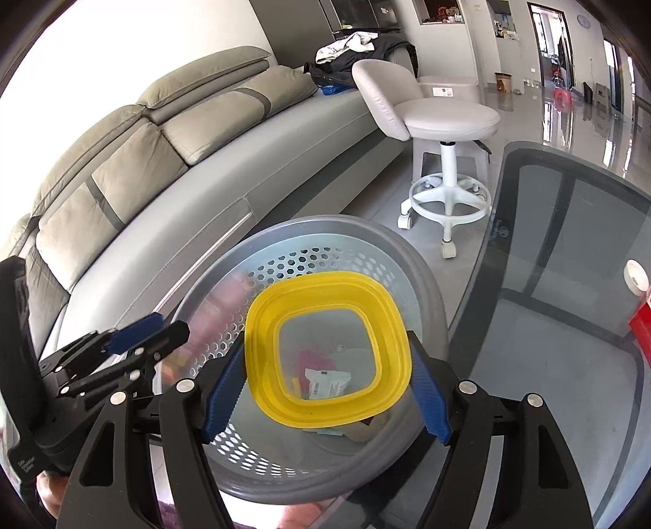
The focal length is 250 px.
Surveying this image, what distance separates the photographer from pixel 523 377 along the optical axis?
0.126 meters

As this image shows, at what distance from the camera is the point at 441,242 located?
29.63 inches

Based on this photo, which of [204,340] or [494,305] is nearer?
[494,305]

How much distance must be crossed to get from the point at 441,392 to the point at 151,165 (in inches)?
41.79

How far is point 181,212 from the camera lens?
0.411 meters

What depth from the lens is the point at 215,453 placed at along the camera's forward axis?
0.502 ft

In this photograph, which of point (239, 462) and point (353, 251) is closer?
point (239, 462)

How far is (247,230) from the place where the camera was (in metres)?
0.519

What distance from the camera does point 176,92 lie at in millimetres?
766

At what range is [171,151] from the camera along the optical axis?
30.60 inches

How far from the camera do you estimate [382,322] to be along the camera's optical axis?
0.114 meters

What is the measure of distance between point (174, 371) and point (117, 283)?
0.940ft

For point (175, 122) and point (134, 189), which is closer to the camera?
point (134, 189)

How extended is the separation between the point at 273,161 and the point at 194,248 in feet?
0.841

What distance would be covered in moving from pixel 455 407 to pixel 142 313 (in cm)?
50.3

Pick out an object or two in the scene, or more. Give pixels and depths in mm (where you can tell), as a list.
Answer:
- glass table (569, 285)
- white cap (634, 275)
- yellow plastic lid (381, 309): 116 mm

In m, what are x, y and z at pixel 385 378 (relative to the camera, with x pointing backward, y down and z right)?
(-0.103, 0.045, 0.026)

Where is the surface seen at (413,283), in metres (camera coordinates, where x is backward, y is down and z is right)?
(-0.169, 0.004, 0.061)
